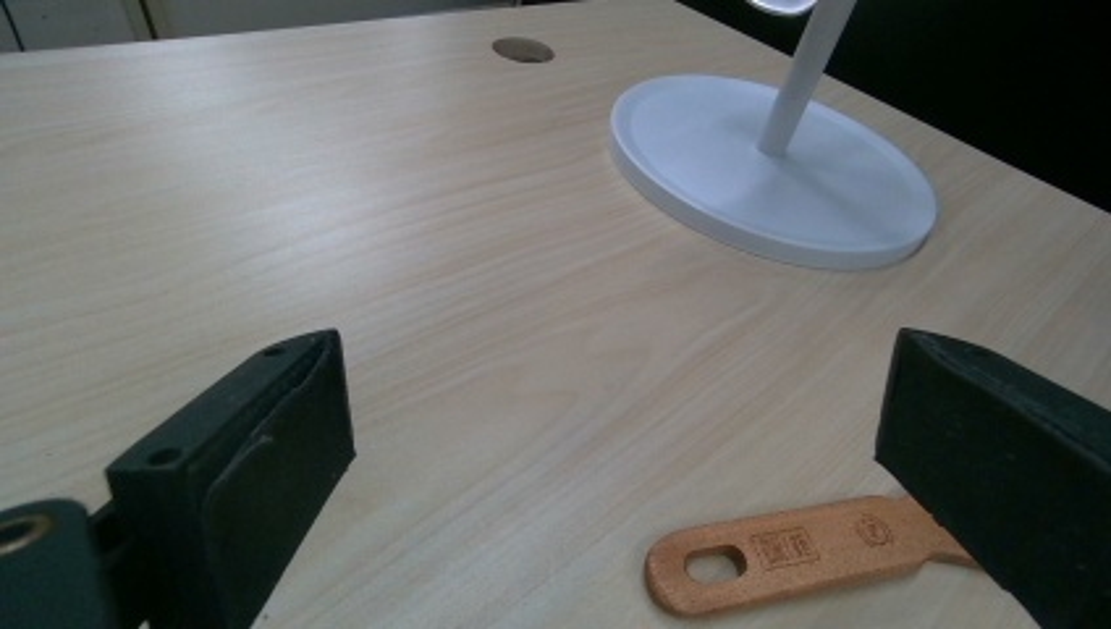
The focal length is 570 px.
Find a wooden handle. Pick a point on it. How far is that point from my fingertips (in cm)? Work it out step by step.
Where the fingertips would meet: at (604, 352), depth: about 11.4 cm
Wooden handle: at (800, 551), depth: about 17.7 cm
Forward = object depth - fingertip depth = 17.7 - 11.4 = 6.3 cm
Right of the fingertips: about 6.7 cm
Down from the fingertips: about 6.6 cm
Straight-line distance = sqrt(forward^2 + right^2 + down^2) = sqrt(6.3^2 + 6.7^2 + 6.6^2) = 11.3 cm
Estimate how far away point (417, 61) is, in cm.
39.9
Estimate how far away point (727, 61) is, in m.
0.49
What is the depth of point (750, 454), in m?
0.21
